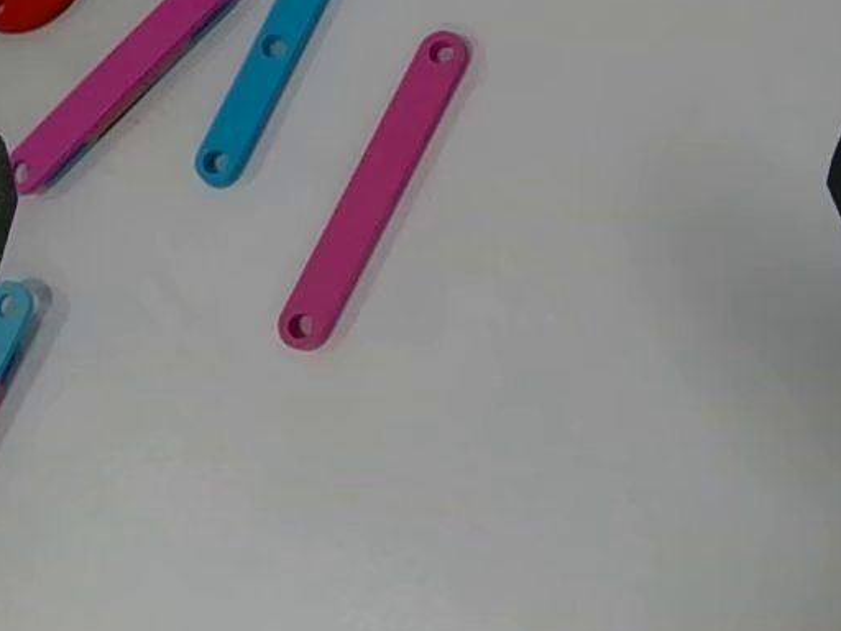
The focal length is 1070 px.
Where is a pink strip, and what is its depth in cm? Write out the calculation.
Location: (439, 66)
Edge pixels: (294, 348), (455, 35)
Size in the image = √((455 - 294)² + (348 - 35)²) = 352 px
True size ≈ 13.0 cm
Distance = focal length · true size / size in the image = 1070 · 13.0 / 352 = 39.5 cm
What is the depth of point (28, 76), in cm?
46.3
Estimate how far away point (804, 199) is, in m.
0.351
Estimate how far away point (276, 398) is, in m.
0.389
